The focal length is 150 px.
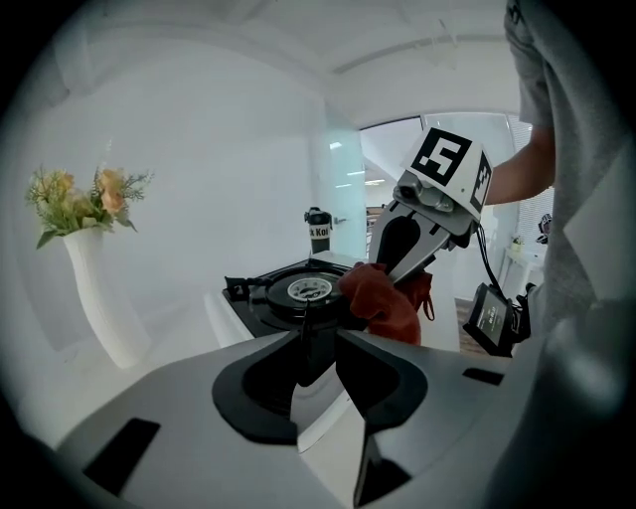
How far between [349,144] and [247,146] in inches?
51.08

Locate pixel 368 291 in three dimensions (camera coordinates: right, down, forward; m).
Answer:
(0.053, 0.036, 0.151)

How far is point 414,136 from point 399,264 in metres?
2.300

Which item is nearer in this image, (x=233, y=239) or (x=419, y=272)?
(x=419, y=272)

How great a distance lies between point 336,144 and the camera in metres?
1.380

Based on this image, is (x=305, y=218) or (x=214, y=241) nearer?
(x=305, y=218)

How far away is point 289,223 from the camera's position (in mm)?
1129

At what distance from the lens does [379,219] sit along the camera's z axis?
0.653 feet

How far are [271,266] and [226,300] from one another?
87.6 cm

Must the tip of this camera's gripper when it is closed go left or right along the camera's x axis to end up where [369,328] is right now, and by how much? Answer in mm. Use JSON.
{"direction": "right", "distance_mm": 47}

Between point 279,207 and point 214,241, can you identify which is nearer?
point 214,241

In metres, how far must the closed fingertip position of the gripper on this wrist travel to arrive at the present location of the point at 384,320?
0.067

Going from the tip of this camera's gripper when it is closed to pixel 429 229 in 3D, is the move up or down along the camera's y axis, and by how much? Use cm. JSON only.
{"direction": "up", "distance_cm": 8.5}

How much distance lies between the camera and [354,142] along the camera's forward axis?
5.261ft

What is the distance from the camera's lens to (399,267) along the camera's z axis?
163mm

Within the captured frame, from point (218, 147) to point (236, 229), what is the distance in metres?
0.501

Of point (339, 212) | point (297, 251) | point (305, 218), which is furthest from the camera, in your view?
point (339, 212)

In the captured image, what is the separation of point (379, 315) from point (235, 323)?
162mm

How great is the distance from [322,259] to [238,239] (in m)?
0.716

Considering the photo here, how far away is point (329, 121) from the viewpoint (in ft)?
4.104

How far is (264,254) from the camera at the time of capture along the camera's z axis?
1.005m

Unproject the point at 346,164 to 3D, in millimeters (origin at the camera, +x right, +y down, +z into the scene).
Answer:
(327, -1074, 1545)

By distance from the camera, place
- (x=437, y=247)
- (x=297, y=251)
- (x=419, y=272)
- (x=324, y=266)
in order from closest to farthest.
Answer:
(x=437, y=247) < (x=419, y=272) < (x=324, y=266) < (x=297, y=251)

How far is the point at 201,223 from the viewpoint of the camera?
2.229ft

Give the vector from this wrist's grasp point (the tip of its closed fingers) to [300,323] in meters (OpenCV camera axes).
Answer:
(-0.027, 0.018, 0.044)

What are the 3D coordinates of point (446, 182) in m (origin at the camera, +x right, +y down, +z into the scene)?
(0.119, -0.070, 0.104)

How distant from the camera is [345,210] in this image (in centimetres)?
164.8
